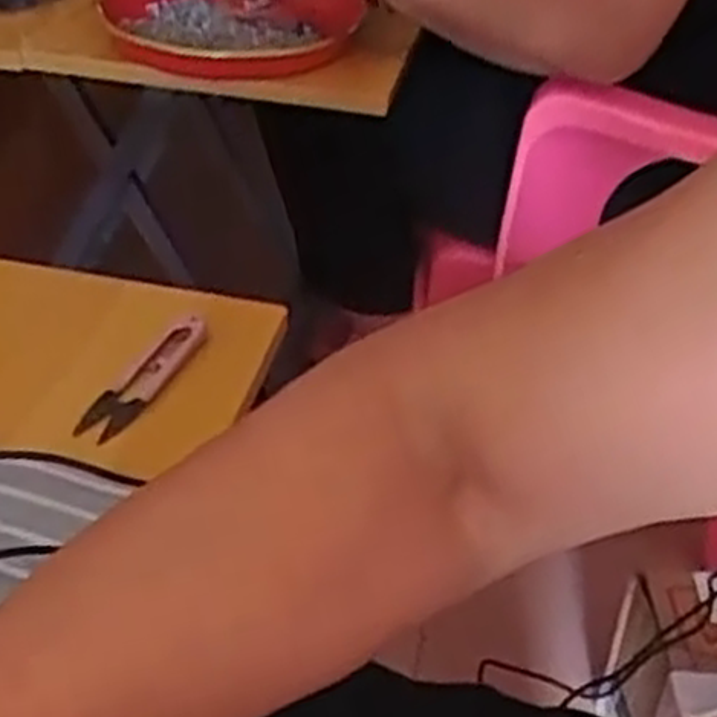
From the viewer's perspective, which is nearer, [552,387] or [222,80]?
[552,387]

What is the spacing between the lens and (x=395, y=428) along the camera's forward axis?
12.24 inches

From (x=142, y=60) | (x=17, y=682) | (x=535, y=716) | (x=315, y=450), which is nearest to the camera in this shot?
(x=17, y=682)

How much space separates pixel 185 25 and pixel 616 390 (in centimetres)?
78.5

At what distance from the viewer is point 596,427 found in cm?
30.0

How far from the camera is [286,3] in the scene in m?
0.98

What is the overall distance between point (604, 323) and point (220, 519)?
11.1 cm

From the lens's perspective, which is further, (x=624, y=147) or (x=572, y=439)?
(x=624, y=147)

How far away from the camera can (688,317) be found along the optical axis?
0.28 m

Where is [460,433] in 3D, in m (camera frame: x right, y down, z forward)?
(0.027, 0.020, 0.310)

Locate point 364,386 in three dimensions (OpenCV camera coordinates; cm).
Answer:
(0.2, 0.8, 31.9)

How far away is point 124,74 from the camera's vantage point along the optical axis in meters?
0.92

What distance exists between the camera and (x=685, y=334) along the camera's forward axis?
11.12 inches

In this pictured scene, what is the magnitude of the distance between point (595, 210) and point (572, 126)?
0.334ft

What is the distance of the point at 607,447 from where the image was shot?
0.30 m

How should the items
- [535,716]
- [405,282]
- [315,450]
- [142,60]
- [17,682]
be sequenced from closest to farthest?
[17,682] < [315,450] < [535,716] < [142,60] < [405,282]

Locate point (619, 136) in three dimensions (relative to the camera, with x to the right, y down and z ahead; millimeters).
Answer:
(204, -173, 925)

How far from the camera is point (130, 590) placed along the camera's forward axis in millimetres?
292

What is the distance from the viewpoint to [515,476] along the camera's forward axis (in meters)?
0.31

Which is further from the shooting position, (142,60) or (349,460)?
(142,60)

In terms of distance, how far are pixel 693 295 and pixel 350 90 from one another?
67.6cm

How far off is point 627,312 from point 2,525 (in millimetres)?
301
